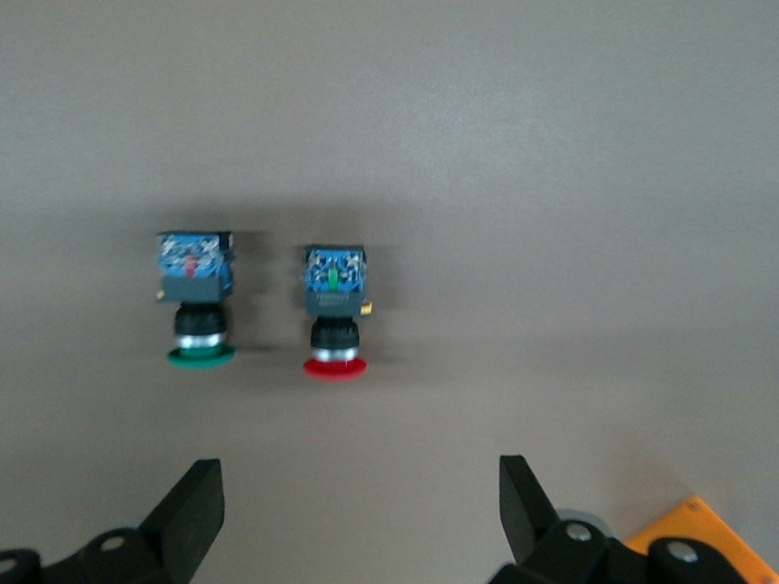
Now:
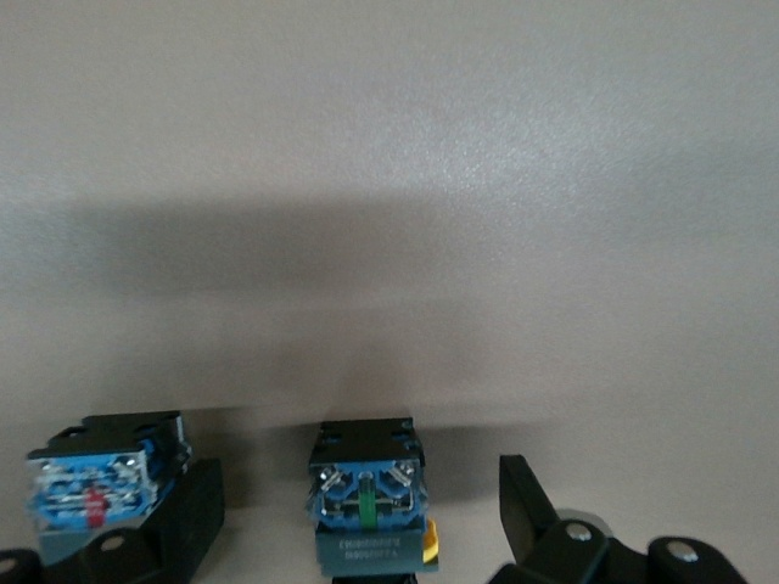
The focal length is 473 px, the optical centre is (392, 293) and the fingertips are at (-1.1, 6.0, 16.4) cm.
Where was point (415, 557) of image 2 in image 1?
[356, 308]
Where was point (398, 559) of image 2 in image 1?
[347, 307]
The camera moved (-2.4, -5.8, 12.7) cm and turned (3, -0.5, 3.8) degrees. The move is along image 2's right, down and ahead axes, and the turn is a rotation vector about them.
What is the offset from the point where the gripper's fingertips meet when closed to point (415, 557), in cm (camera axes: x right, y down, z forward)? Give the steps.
Match in image 1: (356, 308)
Lens distortion: small
Without the rotation = (356, 308) rotated by (-3, 0.5, -3.8) degrees = (362, 335)
Shift in y = 335 - 557 = -222 px
Pixels from centre = 335 - 293 = 42 px
Depth = (focal length * move down - pixels from centre * move ahead) / shift = (473 * (-5.8) - 42 * 12.7) / (-222) = (-2743.4 - 533.4) / (-222) = -3276.8 / (-222) = 14.8 cm
Right of the camera = (x - centre x) * depth / focal length = (415 - 392) * 14.8 / 473 = 0.7 cm
Down from the camera = (y - centre y) * depth / focal length = (557 - 293) * 14.8 / 473 = 8.3 cm
Offset = (right, down, depth) - fingertips = (0.7, 8.3, 14.8) - (-1.1, 6.0, 16.4) = (1.8, 2.3, -1.6) cm
Between the fingers? no
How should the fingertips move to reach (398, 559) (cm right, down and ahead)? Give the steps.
Match in image 1: (347, 307)
Lens distortion: small
Without the rotation = (347, 307) rotated by (-3, 0.5, -3.8) degrees = (353, 335)
Shift in y = 335 - 559 = -224 px
Pixels from centre = 335 - 293 = 42 px
Depth = (focal length * move down - pixels from centre * move ahead) / shift = (473 * (-5.8) - 42 * 12.7) / (-224) = (-2743.4 - 533.4) / (-224) = -3276.8 / (-224) = 14.6 cm
Right of the camera = (x - centre x) * depth / focal length = (398 - 392) * 14.6 / 473 = 0.2 cm
Down from the camera = (y - centre y) * depth / focal length = (559 - 293) * 14.6 / 473 = 8.2 cm
Offset = (right, down, depth) - fingertips = (0.2, 8.2, 14.6) - (-1.1, 6.0, 16.4) = (1.3, 2.2, -1.8) cm
Between the fingers? no
